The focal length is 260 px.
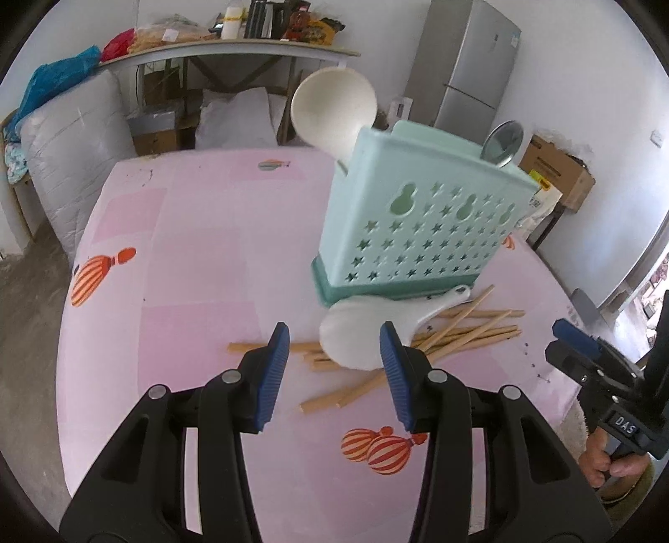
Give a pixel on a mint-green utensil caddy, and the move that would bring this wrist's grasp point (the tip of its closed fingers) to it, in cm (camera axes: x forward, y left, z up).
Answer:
[422, 225], offset (5.2, -6.5, 6.6)

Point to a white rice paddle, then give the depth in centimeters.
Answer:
(359, 334), 18.4 centimeters

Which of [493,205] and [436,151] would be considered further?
[493,205]

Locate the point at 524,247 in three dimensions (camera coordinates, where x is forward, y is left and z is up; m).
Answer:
(0.421, -0.384, 0.038)

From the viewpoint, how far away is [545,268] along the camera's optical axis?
38.9cm

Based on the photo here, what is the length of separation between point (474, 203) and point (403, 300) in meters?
0.11

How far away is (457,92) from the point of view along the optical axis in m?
1.49

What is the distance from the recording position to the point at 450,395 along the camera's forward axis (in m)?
0.07

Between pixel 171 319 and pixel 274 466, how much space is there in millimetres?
136

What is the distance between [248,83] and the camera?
1411 millimetres

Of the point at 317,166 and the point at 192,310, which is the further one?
the point at 317,166

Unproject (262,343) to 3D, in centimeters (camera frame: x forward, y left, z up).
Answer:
(18.3, 5.6, -5.9)

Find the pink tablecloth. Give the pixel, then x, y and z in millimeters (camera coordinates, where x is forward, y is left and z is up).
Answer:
(201,258), at (225, 131, 7)

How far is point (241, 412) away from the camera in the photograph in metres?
0.06

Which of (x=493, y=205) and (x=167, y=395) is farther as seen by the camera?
(x=493, y=205)

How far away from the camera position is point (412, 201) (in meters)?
0.17

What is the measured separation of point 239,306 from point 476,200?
21.4cm

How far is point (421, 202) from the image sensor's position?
168mm

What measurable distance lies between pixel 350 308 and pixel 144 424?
0.16 metres

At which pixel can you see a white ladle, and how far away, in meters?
[334, 110], 0.150 meters

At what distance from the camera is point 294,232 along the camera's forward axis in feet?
0.93

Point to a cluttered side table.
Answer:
[234,46]

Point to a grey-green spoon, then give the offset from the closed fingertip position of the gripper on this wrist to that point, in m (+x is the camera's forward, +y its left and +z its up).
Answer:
[504,141], offset (0.053, -0.159, 0.153)
